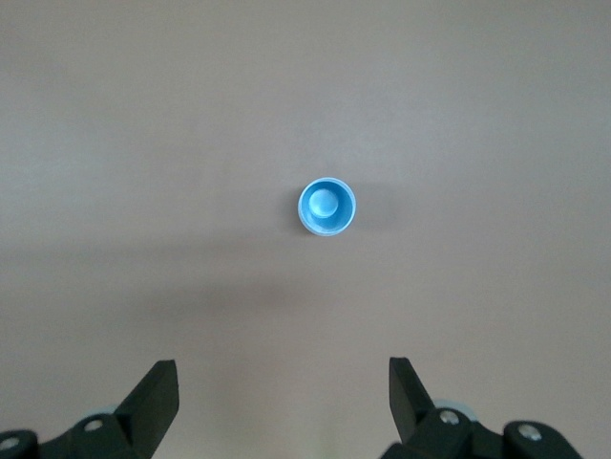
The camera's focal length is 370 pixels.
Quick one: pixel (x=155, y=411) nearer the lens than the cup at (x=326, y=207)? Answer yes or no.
yes
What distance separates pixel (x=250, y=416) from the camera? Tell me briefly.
About 26.2 inches from the camera.
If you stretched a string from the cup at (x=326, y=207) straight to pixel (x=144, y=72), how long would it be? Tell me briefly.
About 14.3 inches apart.
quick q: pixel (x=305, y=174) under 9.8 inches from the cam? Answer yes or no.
no
